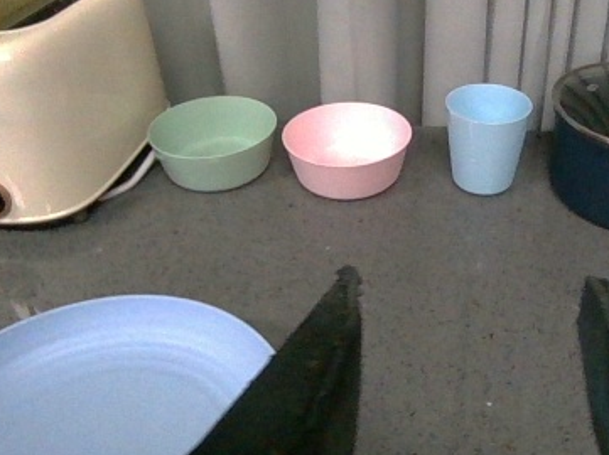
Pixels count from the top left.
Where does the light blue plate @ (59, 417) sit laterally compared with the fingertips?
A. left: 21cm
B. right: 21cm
A
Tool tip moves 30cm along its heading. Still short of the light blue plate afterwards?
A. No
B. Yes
A
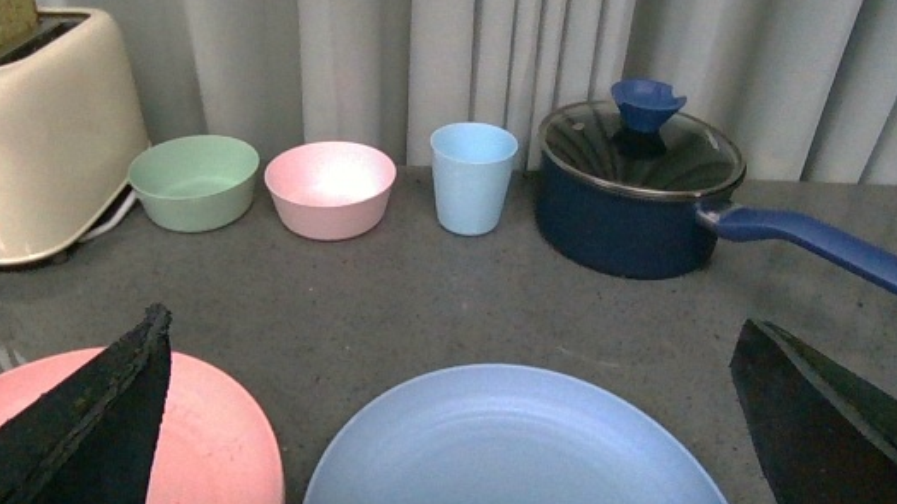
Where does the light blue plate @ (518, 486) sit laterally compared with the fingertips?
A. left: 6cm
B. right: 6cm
B
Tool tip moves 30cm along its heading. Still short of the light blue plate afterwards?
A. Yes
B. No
B
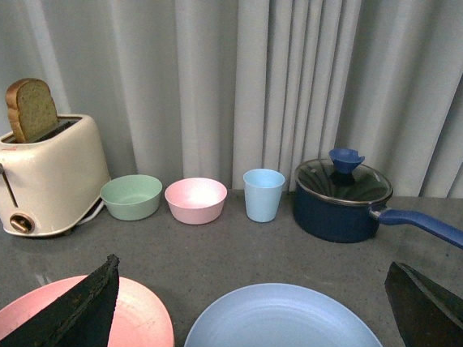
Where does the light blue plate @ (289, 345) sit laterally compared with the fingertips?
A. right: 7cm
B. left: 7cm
A
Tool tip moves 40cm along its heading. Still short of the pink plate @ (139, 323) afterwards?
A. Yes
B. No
B
